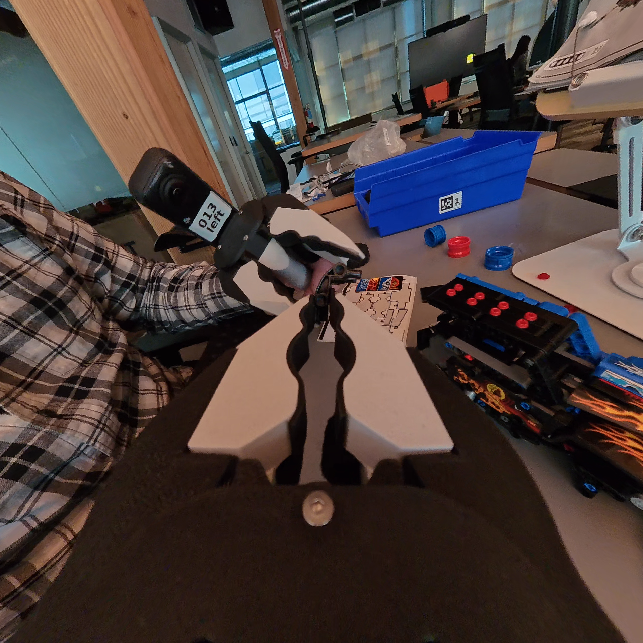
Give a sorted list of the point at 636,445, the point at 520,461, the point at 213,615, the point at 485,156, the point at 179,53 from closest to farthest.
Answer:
the point at 213,615 → the point at 520,461 → the point at 636,445 → the point at 485,156 → the point at 179,53

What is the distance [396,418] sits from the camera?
70 mm

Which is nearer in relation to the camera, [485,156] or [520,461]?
[520,461]

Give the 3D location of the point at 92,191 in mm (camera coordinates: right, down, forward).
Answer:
(-1692, -960, 1991)

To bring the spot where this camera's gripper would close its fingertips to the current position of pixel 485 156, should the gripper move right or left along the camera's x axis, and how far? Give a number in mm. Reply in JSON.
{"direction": "right", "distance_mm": 273}

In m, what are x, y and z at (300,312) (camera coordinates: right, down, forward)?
(-0.009, -0.004, 0.113)

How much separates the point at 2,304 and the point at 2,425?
9.9cm

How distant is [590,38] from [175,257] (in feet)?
2.723

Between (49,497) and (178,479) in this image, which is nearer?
(178,479)

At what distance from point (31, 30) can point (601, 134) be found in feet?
9.372

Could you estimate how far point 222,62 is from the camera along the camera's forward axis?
4.996m

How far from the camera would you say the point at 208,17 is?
4.356 meters

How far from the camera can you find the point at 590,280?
286 mm

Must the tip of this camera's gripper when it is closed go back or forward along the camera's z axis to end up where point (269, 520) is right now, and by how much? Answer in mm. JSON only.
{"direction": "back", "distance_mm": 105}

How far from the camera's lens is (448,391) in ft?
0.257

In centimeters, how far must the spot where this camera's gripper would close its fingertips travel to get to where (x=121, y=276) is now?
34.3

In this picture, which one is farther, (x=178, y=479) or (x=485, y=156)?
(x=485, y=156)

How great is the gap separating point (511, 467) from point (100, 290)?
43.7cm

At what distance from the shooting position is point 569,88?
237 mm

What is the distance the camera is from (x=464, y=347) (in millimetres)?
186

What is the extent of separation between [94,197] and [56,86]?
69.0 centimetres

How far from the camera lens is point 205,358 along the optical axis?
0.338 meters

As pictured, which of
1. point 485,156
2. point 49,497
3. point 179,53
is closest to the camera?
point 49,497

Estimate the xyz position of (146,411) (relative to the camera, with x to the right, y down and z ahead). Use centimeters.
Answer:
(-19.0, 9.8, 29.3)

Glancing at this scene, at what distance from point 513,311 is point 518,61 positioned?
434.5 cm

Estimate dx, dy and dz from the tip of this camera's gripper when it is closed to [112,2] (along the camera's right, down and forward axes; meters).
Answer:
(-0.385, -0.574, 0.345)

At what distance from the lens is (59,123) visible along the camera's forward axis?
5.737 ft
